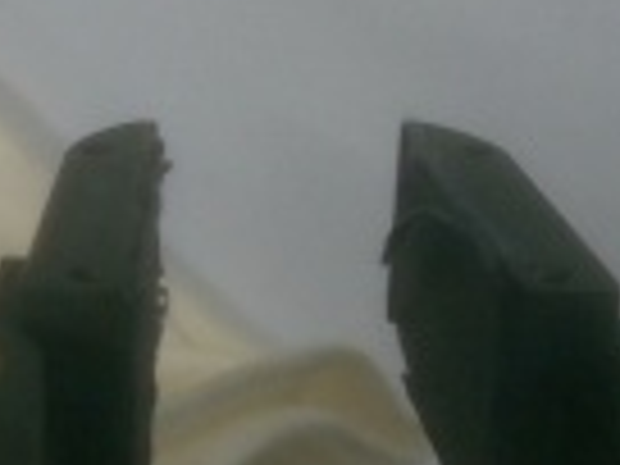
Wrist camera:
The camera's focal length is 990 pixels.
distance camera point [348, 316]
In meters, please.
I'd say 0.162m.
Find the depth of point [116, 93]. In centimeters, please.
About 18.1cm.
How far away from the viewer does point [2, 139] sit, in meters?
It's roughly 0.177m from the lens.
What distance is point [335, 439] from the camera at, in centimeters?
14.4cm.
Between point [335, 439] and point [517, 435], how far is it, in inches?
My estimate is 2.7in.
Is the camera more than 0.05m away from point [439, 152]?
Yes
